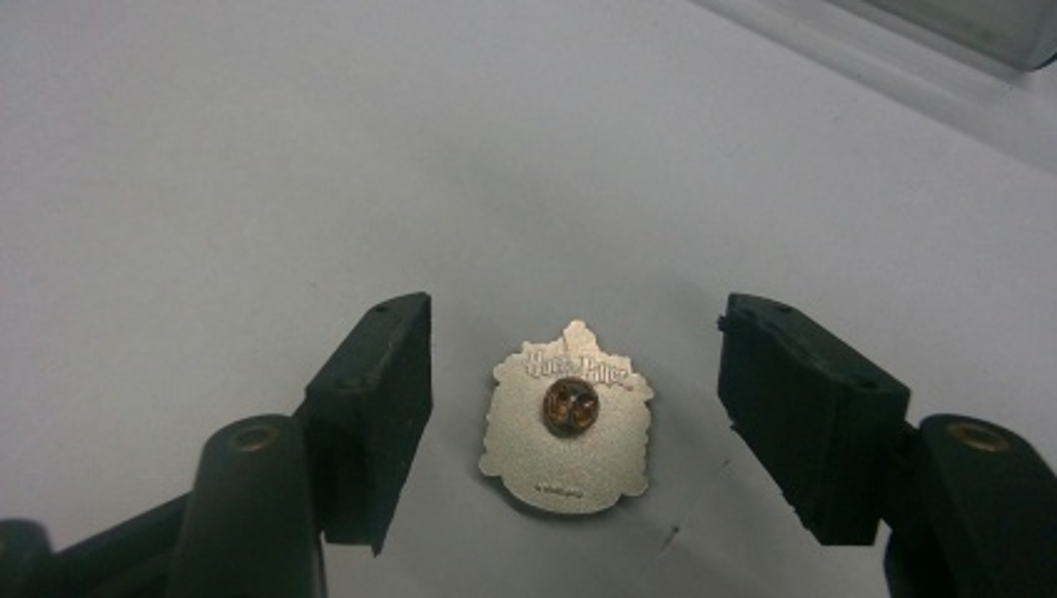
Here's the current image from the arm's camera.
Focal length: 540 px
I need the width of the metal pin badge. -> 34 millimetres
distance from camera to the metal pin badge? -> 114 millimetres
